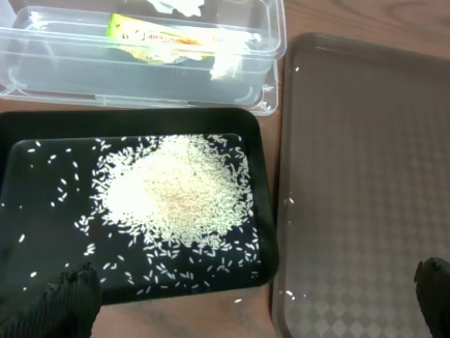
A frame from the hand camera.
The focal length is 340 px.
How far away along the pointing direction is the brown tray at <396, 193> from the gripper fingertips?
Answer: 270 millimetres.
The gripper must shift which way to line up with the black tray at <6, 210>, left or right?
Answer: Left.
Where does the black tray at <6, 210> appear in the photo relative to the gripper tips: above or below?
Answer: Above.
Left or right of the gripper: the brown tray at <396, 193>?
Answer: Right.
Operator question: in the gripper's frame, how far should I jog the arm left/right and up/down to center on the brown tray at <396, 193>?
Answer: Right 167 millimetres, then down 139 millimetres.
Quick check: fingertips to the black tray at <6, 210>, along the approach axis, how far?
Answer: 192 millimetres.
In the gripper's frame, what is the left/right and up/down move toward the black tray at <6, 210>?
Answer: Left 238 millimetres, then down 112 millimetres.
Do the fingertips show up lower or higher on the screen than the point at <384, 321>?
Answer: Higher.
